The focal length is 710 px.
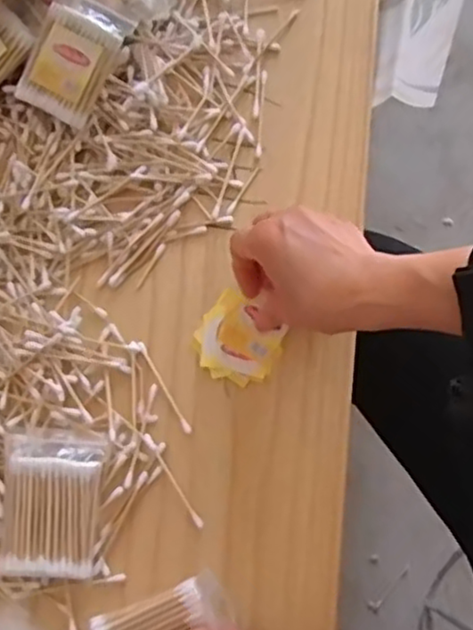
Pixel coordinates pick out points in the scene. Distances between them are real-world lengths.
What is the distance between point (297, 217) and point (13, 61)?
25.3 centimetres

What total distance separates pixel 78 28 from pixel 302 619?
41.7 cm

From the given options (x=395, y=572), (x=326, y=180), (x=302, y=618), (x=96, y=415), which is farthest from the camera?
(x=395, y=572)

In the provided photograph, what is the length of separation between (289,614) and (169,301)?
0.719ft

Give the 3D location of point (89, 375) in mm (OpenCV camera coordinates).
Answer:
(-100, 41, 481)

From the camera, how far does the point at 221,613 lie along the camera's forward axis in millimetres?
421

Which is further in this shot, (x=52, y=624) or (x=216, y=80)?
(x=216, y=80)

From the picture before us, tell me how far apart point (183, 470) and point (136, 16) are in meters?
0.319

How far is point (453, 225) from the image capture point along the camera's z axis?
0.977 metres

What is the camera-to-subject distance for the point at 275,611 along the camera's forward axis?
1.397 ft

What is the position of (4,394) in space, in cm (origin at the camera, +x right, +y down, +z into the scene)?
(-15.6, 5.4, 47.6)

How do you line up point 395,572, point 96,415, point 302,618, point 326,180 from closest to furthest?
point 302,618, point 96,415, point 326,180, point 395,572

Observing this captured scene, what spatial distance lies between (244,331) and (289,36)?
23.4 cm

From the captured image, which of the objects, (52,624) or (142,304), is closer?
(52,624)

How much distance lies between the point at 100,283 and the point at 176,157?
10.8 centimetres

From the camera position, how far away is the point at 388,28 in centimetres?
76.3

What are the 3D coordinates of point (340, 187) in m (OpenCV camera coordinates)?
(0.077, -0.094, 0.519)

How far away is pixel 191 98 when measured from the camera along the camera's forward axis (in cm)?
52.7

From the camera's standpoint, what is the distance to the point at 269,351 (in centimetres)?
47.7

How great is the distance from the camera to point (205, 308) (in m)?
0.492

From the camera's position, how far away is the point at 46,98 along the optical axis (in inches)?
19.68

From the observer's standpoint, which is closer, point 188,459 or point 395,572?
point 188,459

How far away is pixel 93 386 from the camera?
0.479m
